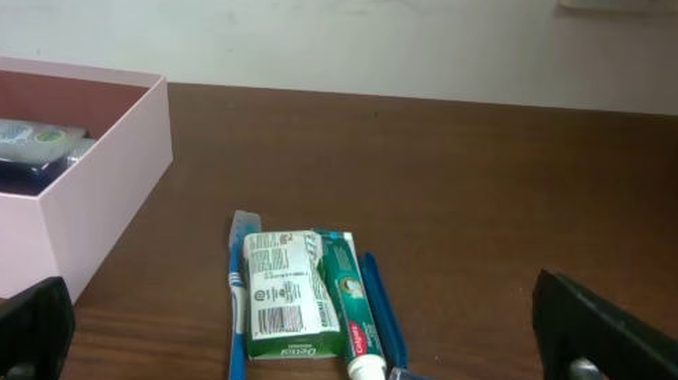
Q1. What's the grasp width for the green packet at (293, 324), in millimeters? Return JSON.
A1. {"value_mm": 49}

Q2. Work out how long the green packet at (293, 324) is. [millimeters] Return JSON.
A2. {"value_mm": 83}

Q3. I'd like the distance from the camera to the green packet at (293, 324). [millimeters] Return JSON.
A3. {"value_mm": 253}

